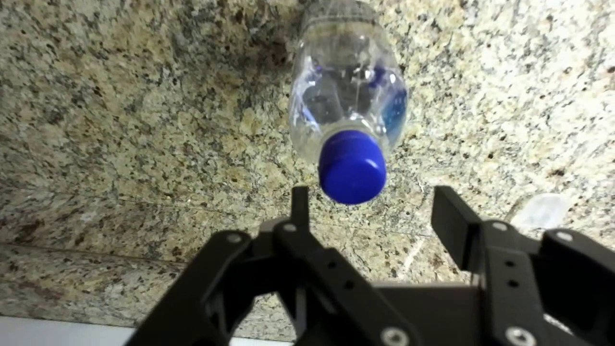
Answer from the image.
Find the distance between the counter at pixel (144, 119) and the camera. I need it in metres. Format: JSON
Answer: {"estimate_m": 0.347}
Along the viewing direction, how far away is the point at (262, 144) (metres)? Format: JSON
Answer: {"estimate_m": 0.363}
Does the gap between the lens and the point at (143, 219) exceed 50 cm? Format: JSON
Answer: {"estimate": false}
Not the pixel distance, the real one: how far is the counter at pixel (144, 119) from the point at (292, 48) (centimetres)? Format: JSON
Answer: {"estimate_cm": 16.5}
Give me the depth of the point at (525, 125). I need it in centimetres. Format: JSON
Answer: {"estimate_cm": 34.2}
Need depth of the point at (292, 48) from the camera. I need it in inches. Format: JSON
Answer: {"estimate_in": 11.7}
